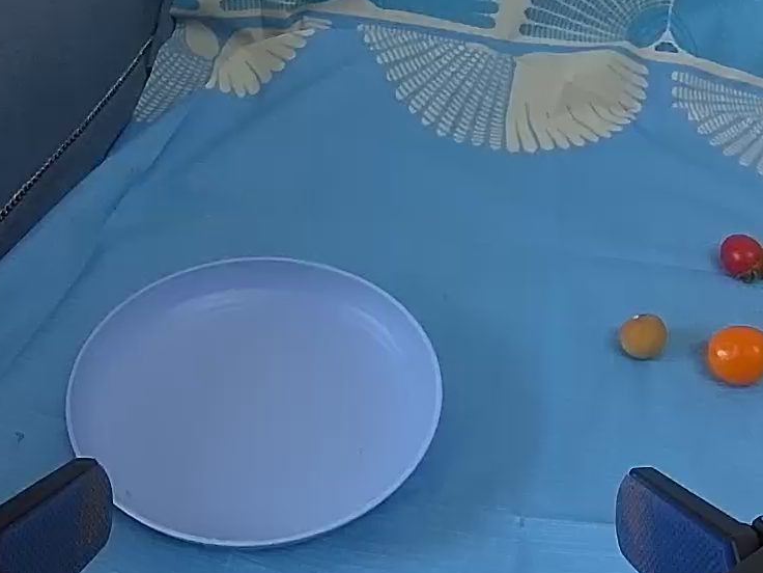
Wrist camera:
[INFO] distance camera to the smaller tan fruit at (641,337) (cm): 43
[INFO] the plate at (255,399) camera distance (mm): 408
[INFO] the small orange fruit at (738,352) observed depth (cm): 41
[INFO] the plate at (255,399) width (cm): 19
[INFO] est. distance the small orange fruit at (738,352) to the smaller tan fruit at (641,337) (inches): 2
